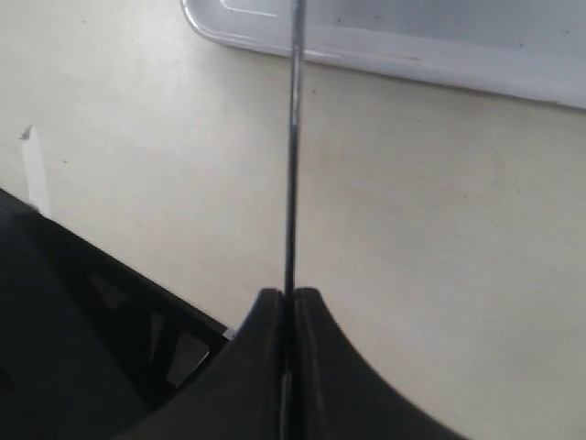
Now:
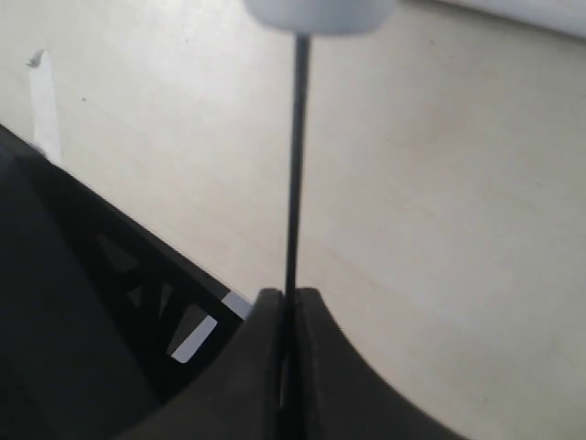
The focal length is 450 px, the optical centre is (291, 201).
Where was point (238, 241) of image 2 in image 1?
[194, 263]
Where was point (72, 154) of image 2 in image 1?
[60, 208]
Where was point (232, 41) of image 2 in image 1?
[174, 103]
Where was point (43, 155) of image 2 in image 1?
[36, 210]
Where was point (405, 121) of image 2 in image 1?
[307, 151]
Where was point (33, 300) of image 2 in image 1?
[38, 337]
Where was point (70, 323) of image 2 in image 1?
[71, 355]
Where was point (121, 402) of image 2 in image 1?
[124, 426]
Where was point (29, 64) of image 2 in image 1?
[21, 138]
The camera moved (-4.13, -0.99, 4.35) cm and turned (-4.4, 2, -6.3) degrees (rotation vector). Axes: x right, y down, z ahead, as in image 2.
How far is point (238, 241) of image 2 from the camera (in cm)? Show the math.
Same point in image 1: (194, 263)
Lens distortion: small
With the camera's turn undone = (194, 263) rotated by (4.4, -2, 6.3) degrees = (174, 217)
Parallax in x = 174 − 238 = -64 px
Pixels from centre = 174 − 291 = -117 px
Depth = (focal length × move right − pixels from centre × move ahead) / parallax = (450 × (-4.13) − (-117) × 4.35) / (-64) = (-1858.5 − (-508.95)) / (-64) = -1349.55 / (-64) = 21.1 cm
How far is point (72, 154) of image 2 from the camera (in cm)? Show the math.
Same point in image 1: (60, 208)
Lens distortion: small
With the camera's turn undone = (60, 208) rotated by (4.4, -2, 6.3) degrees = (41, 146)
Parallax in x = 41 − 72 = -31 px
Pixels from centre = 41 − 291 = -250 px
Depth = (focal length × move right − pixels from centre × move ahead) / parallax = (450 × (-4.13) − (-250) × 4.35) / (-31) = (-1858.5 − (-1087.5)) / (-31) = -771 / (-31) = 24.9 cm
